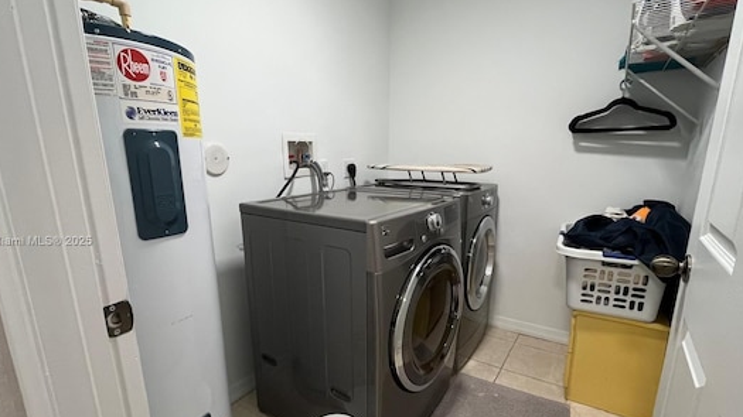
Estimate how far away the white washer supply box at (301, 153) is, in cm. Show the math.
Endpoints: (287, 134), (287, 177)
True size ≈ 22.7 cm
Size in pixels = 177 − 134 = 43 px
Focal length ≈ 360 px
Depth = focal length × true size / size in pixels = 360 × 22.7 / 43 = 190.0 cm
